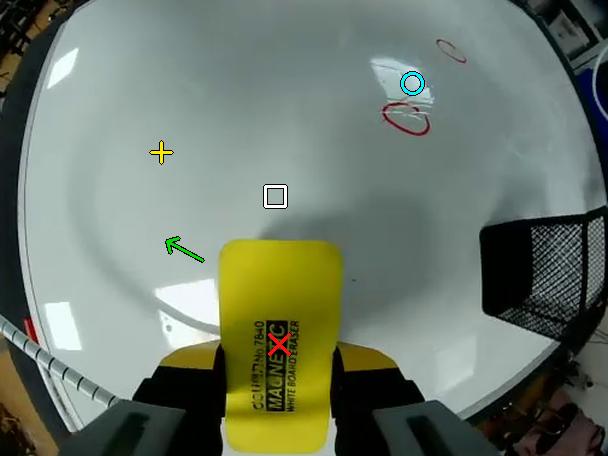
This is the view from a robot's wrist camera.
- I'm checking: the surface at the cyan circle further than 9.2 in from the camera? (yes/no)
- no
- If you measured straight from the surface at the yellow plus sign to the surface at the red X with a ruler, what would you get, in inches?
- ~5.5 in
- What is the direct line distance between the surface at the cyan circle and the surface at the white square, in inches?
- ~5.6 in
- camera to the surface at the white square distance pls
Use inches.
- ~5.9 in
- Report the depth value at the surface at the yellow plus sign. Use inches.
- ~5.7 in
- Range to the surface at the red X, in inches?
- ~3.5 in
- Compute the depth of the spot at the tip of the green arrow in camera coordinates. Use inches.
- ~5.6 in
